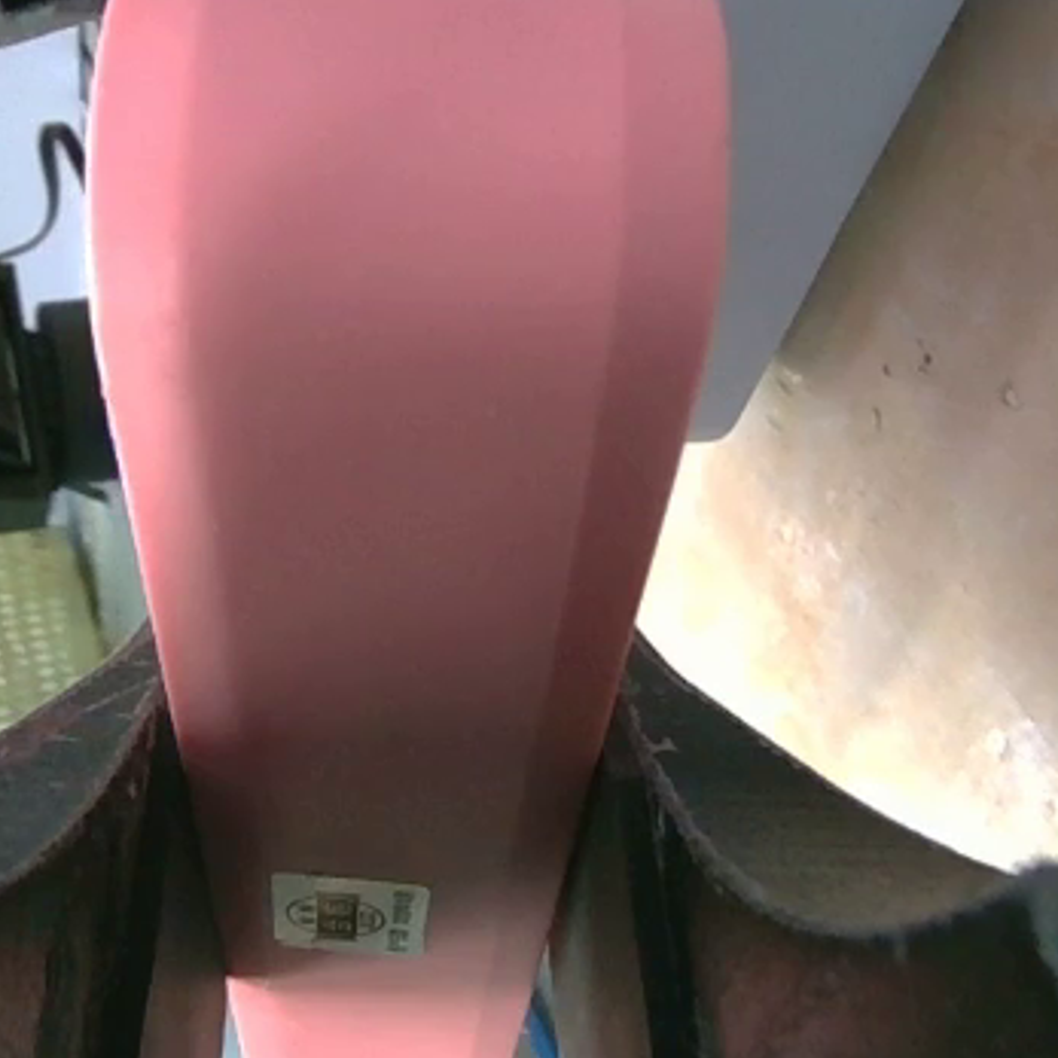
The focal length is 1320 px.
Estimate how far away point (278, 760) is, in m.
0.091
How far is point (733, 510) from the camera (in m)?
0.204
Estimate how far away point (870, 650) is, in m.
0.178
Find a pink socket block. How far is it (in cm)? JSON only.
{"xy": [410, 138], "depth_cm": 6.3}
